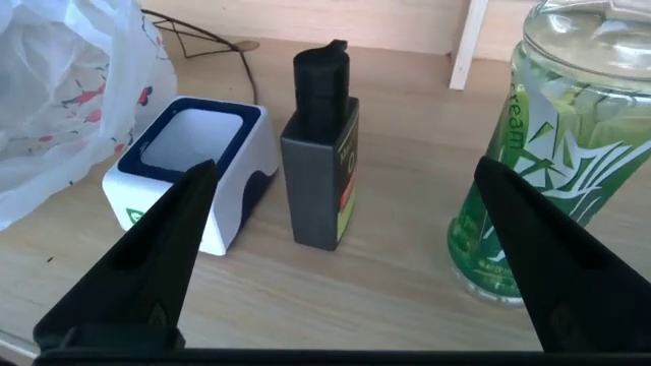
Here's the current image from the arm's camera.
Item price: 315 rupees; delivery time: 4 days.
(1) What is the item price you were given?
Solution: The item price is 315 rupees.
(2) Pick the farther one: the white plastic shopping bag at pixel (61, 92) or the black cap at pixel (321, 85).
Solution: The white plastic shopping bag.
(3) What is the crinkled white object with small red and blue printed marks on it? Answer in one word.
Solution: Bag
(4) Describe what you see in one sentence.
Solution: My black gripper fingers are spread over a light wooden surface holding a white plastic bag, a white and dark blue device, a small black bottle and a clear container with a green label.
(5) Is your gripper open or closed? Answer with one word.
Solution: Open
